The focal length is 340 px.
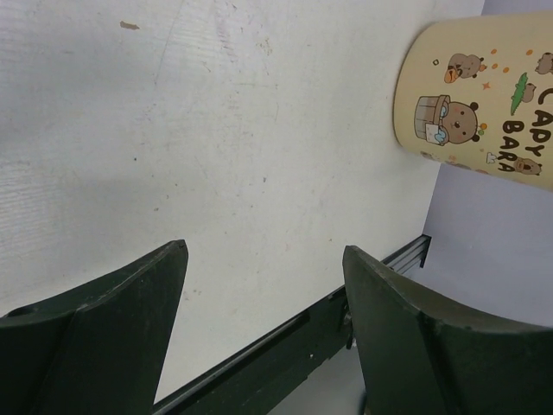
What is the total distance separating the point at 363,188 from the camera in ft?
1.73

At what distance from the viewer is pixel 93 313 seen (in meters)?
0.08

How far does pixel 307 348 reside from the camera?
562mm

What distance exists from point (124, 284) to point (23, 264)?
171 mm

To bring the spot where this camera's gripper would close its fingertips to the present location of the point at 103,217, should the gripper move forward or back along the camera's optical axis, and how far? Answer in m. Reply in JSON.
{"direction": "forward", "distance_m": 0.097}

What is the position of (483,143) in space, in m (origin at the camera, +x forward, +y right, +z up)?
(0.436, 0.271, 0.088)

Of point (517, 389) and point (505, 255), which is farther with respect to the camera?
point (505, 255)

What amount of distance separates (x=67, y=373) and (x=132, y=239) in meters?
0.21

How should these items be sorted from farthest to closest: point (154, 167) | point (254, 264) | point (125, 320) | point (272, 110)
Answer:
point (254, 264), point (272, 110), point (154, 167), point (125, 320)

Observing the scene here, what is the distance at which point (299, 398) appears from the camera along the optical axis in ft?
2.01

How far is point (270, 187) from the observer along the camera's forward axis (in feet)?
1.21

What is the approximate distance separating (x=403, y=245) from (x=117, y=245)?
64.6 cm

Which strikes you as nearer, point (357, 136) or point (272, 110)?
point (272, 110)

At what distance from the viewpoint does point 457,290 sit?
33.84 inches

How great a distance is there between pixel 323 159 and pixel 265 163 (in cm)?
10.2

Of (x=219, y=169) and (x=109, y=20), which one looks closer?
(x=109, y=20)

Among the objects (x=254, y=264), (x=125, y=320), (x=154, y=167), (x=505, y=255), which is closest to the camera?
(x=125, y=320)

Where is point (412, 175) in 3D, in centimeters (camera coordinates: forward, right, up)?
(66.1, 26.9, 7.1)

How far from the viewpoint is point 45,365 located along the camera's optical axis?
61 millimetres

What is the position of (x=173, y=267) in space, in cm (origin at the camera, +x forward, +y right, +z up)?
(13.4, -4.0, -2.2)

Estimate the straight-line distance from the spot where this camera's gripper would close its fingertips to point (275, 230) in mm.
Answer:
251

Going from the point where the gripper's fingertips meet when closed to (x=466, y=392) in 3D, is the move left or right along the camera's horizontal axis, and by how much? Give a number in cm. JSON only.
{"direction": "right", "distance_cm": 3.8}

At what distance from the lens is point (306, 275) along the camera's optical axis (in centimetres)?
48.7

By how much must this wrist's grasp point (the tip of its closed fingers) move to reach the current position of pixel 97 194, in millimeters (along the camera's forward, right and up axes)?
(88, -120, 29)

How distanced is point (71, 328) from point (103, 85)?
19.5cm

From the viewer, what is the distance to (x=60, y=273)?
0.24 metres

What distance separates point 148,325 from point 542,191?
0.84 m
